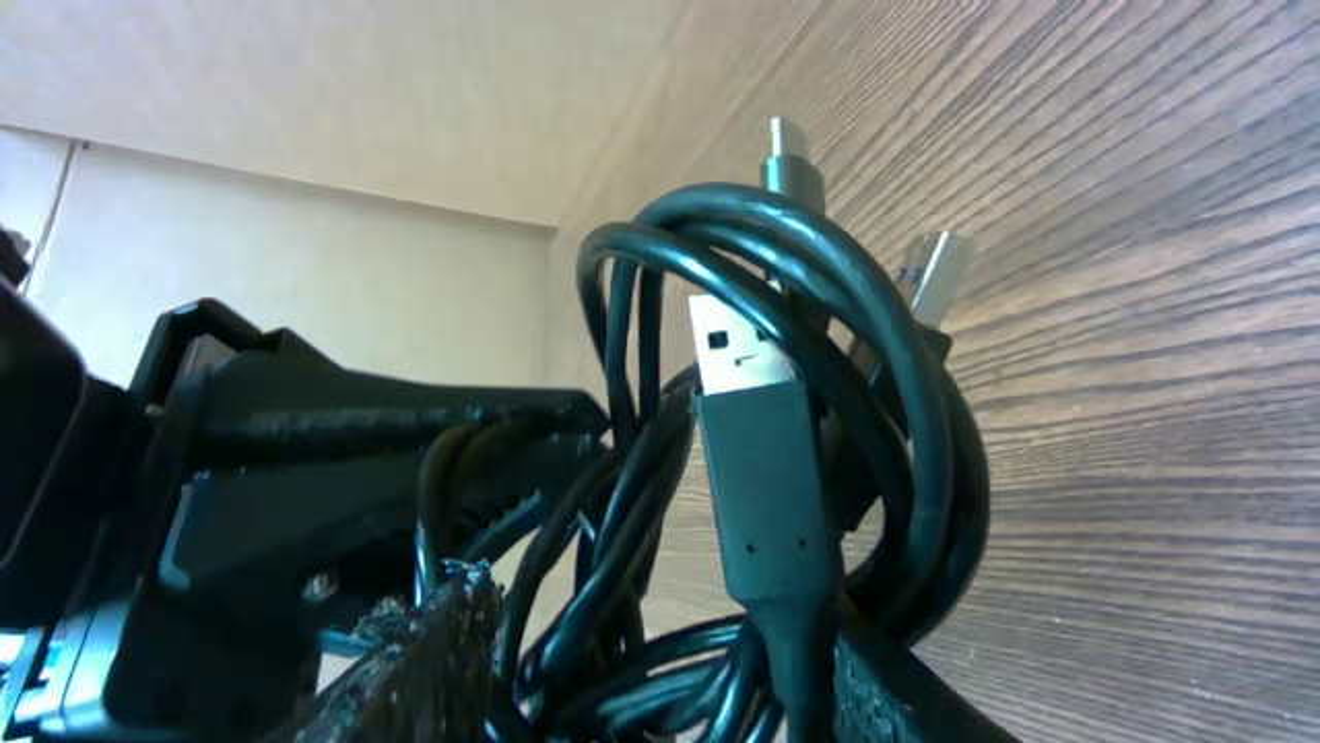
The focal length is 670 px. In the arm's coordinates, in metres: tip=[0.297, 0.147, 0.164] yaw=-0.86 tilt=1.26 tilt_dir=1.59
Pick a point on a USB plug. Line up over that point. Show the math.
USB plug: pixel (747, 422)
Going straight down, the gripper lands: right of the image
Gap right in the image: about 0.016 m (as if seen from straight overhead; perspective puts the point's pixel left of the landing spot)
Gap up in the image: about 0.026 m
Image right, in the arm's axes = (cos(yaw), sin(yaw)) = (cos(-0.86), sin(-0.86)) = (0.652, -0.758)
Image up, in the arm's axes = (-sin(yaw), cos(yaw)) = (0.758, 0.652)
Move = gap right * image right + gap up * image up = 0.016 * (0.652, -0.758) + 0.026 * (0.758, 0.652) = (0.030, 0.005) m
New position = tip + move = (0.297, 0.147) + (0.030, 0.005) = (0.327, 0.152) m
Distance to move = sqrt(0.030^2 + 0.005^2) = 0.030 m
Lined up before moving (within 0.02 m)? 0.030 >= 0.02, so no
